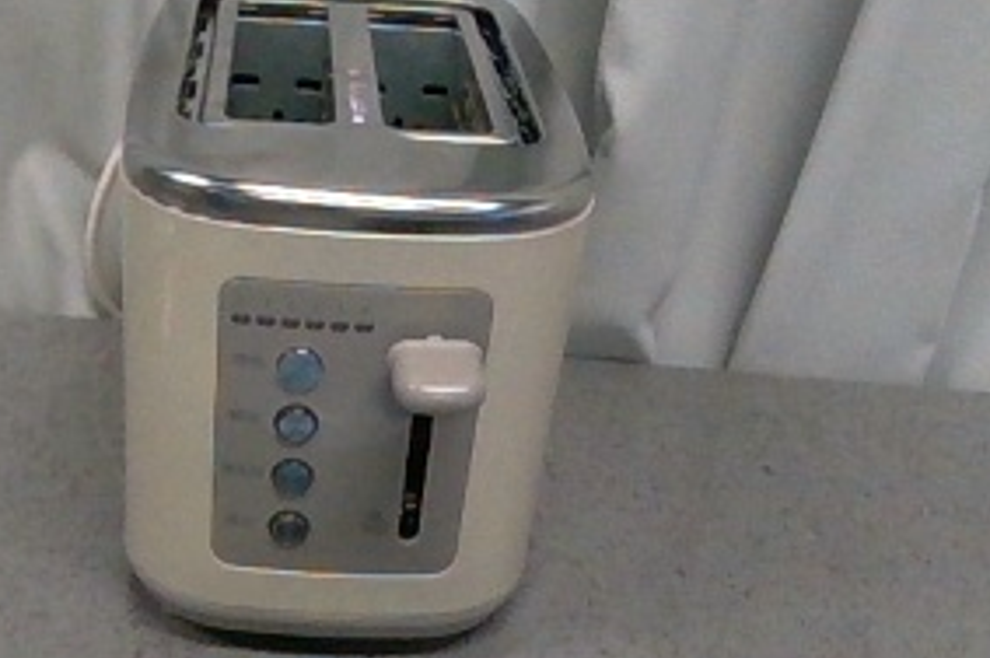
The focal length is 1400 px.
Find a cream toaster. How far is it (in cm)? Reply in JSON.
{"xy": [351, 187], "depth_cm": 41.9}
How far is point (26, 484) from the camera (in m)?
0.605
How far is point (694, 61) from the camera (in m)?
0.616
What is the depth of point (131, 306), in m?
0.460
